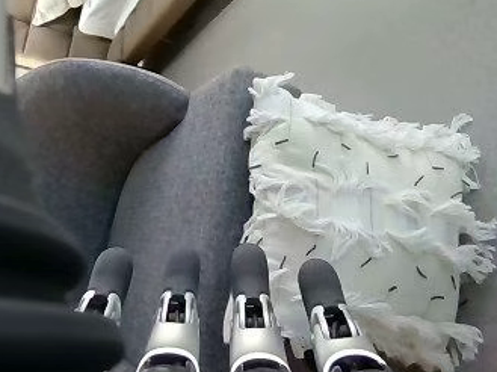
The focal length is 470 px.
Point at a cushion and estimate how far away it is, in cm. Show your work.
Pixel: (361, 209)
Endpoints: (253, 205), (494, 262)
Apparent size = sqrt((494 - 253)^2 + (262 - 205)^2) = 248 px
Real size ≈ 38.4 cm
Depth = focal length * real size / apparent size = 470 * 38.4 / 248 = 72.8 cm
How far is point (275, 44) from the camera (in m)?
1.489
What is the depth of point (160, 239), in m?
0.891
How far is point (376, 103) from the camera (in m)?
1.047
